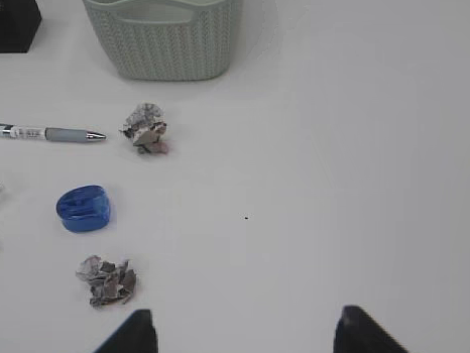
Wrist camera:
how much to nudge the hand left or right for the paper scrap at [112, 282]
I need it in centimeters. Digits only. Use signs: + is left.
9.2
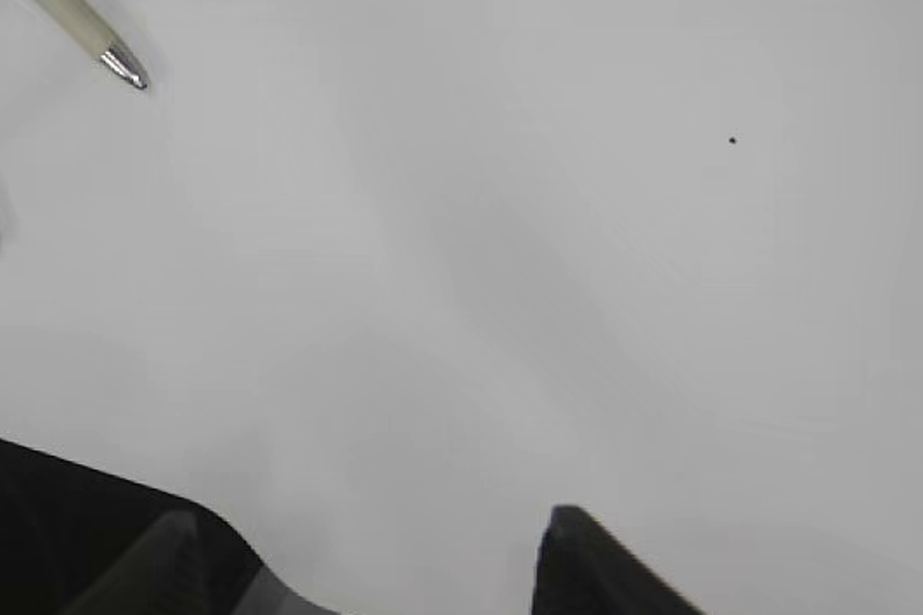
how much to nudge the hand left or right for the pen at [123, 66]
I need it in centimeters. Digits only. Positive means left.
7.9
